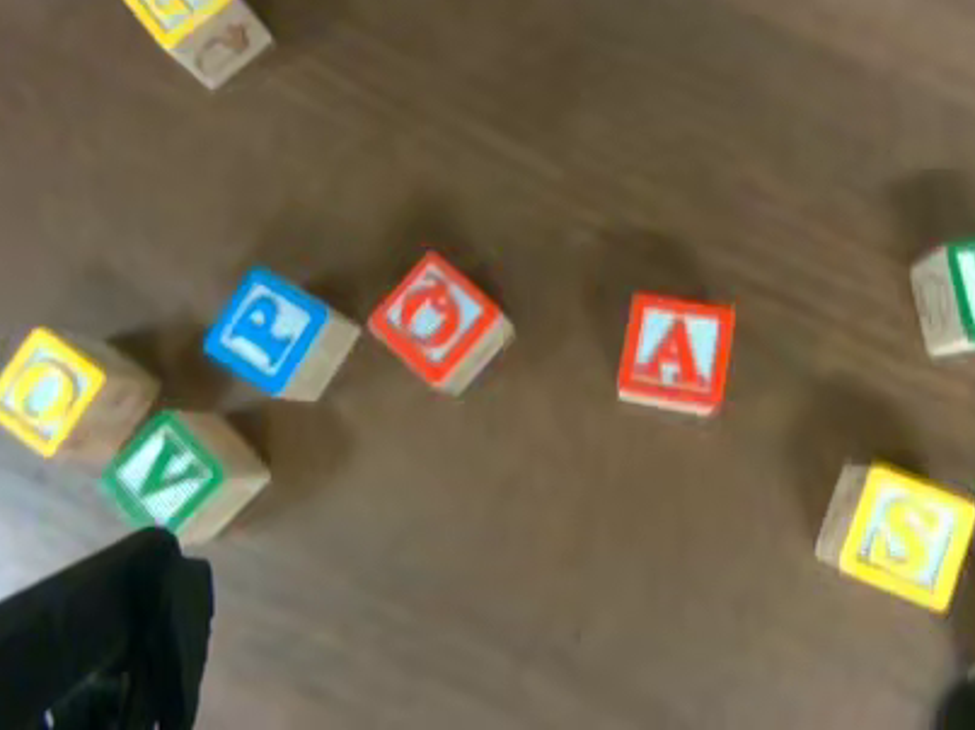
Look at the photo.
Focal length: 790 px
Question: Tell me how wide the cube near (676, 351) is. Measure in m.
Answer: About 0.03 meters.

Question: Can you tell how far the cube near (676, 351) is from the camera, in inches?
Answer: About 9 inches.

